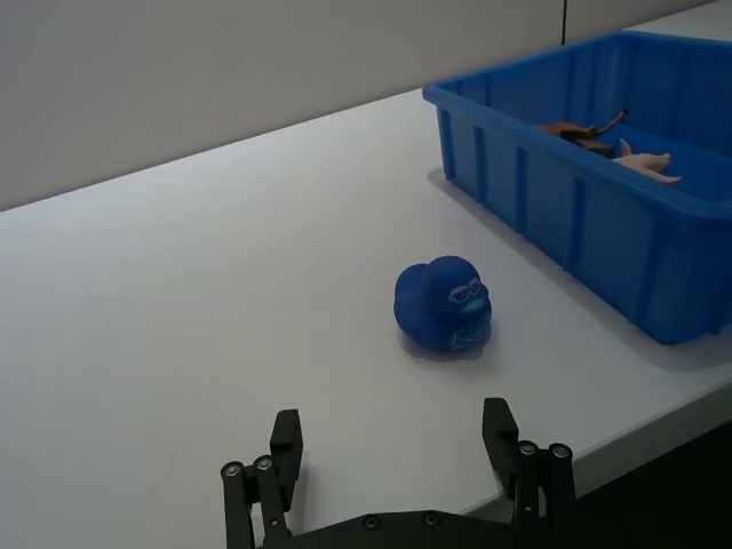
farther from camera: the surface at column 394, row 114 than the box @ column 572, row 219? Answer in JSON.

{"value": true}

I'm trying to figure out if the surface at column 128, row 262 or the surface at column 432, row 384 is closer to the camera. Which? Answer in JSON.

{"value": "surface at column 432, row 384"}

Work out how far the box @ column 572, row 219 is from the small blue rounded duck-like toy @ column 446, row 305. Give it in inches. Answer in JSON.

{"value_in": 3.2}

